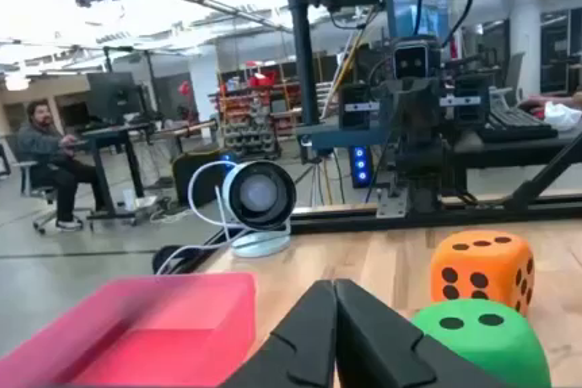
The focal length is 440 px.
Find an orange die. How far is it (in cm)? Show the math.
Position in the image: (484, 257)
Edges: (432, 262), (534, 276)
Span in pixels = √((534 − 432)² + (276 − 262)²) = 103 px
True span ≈ 10.1 cm
Depth = focal length × true span ÷ span in pixels = 440 × 10.1 ÷ 103 = 43.1 cm
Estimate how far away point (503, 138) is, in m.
1.041
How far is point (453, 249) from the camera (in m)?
0.429
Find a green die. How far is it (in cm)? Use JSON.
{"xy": [481, 329], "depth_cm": 29.5}
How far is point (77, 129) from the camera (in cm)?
437.4
